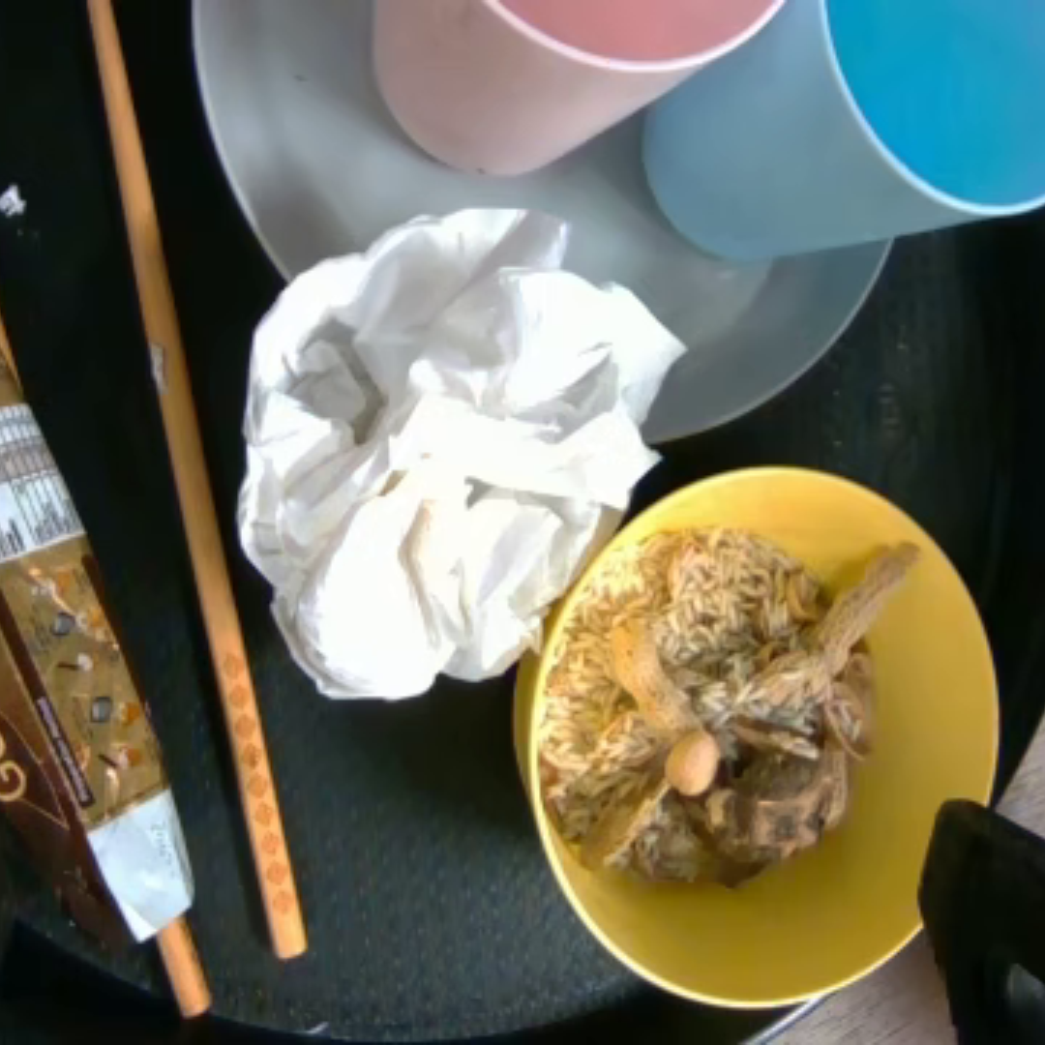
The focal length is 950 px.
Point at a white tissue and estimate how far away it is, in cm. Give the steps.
Position in the image: (460, 367)
Opposite edges: (291, 646), (565, 229)
Apparent size = sqrt((565 - 291)^2 + (646 - 229)^2) = 499 px
True size: about 10.2 cm
Distance from the camera = focal length * true size / apparent size = 950 * 10.2 / 499 = 19.4 cm
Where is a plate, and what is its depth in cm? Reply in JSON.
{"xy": [332, 175], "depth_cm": 22.4}
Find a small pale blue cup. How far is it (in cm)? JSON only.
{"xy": [828, 120], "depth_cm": 17.1}
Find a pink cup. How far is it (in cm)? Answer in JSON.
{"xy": [512, 76], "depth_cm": 16.9}
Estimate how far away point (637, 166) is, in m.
0.246
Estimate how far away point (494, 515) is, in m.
0.190
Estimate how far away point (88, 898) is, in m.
0.184
